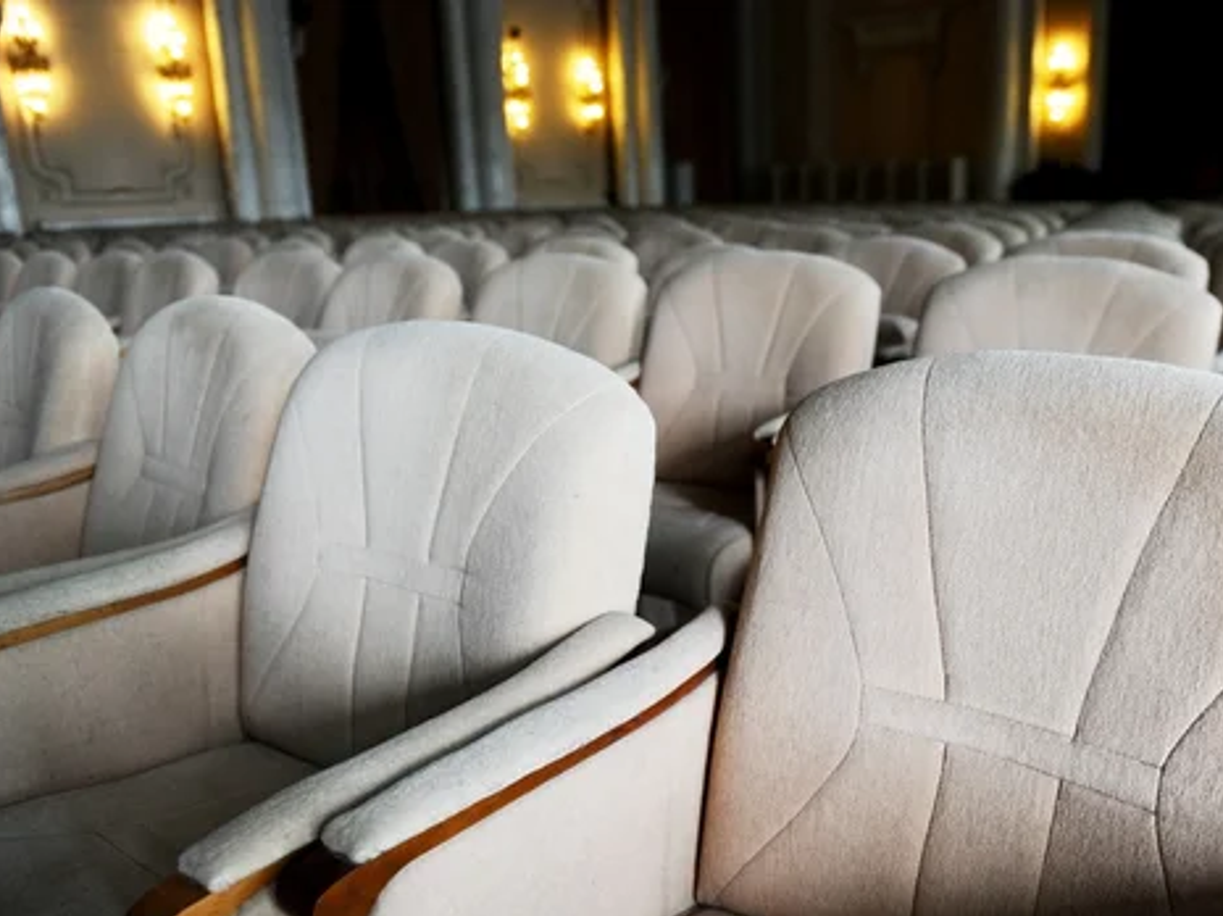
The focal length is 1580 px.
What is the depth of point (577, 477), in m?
1.32
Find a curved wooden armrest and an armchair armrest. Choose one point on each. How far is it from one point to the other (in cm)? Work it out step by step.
Curved wooden armrest: at (364, 883), depth ≈ 106.8 cm
Armchair armrest: at (340, 788), depth ≈ 112.6 cm
Difference across the image ≈ 6.2 cm
Depth difference = 112.6 − 106.8 = 5.8 cm
Total distance = √(difference across the image² + depth difference²) = √(6.2² + 5.8²) = 8.5 cm
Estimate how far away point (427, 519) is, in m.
1.40
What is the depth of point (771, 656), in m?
1.23
